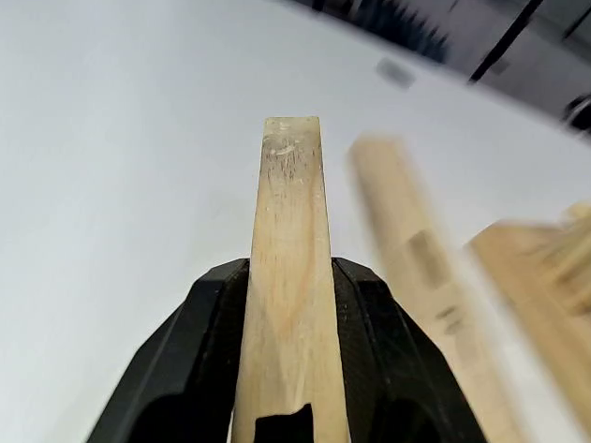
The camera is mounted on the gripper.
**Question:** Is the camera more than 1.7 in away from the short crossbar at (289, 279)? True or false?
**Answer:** true

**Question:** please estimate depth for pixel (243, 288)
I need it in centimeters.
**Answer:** 8.3 cm

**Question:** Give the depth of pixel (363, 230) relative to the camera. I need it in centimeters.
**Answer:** 20.6 cm

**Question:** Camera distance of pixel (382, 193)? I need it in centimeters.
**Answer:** 20.2 cm

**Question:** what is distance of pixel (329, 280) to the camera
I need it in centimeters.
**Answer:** 8.4 cm

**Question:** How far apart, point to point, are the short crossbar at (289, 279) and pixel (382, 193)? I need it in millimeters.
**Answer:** 139 mm

